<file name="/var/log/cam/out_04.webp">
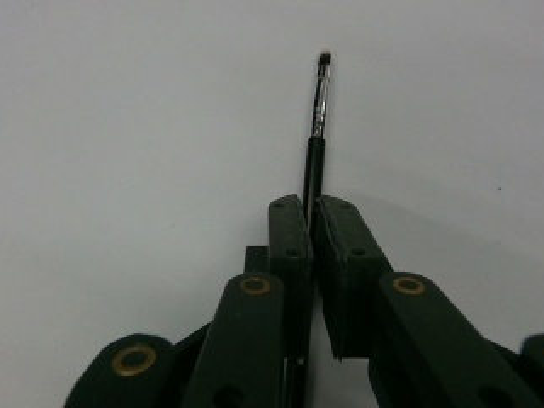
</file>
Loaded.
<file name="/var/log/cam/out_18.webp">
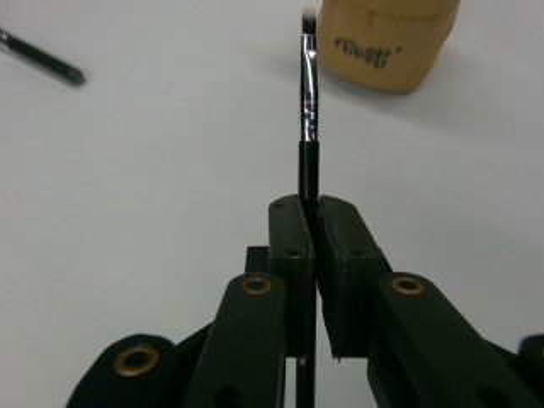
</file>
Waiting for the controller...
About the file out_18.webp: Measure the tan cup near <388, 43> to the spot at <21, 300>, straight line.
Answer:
247mm
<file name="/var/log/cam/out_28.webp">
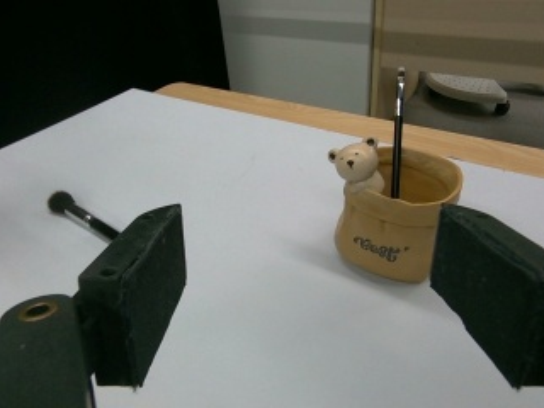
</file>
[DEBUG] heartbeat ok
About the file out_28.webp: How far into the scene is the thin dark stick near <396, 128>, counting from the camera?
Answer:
270mm
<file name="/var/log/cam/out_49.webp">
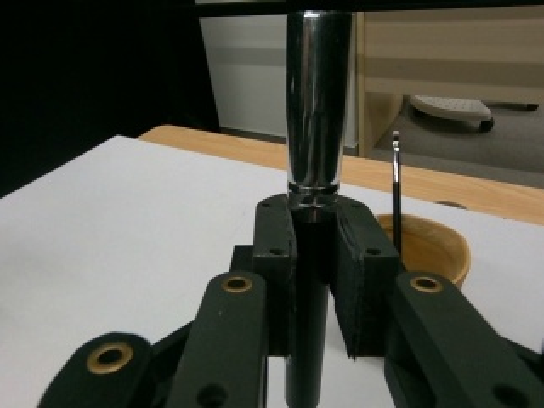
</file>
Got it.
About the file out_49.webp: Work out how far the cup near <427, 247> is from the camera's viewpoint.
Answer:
261mm
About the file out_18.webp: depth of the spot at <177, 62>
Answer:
270mm
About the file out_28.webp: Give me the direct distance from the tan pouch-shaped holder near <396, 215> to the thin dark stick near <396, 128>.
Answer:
73mm
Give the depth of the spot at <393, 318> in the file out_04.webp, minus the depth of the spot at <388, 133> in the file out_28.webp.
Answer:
-422mm
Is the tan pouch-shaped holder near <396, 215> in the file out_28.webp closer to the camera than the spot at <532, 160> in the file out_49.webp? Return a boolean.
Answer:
True
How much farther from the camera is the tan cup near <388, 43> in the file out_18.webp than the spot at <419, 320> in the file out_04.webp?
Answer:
138mm
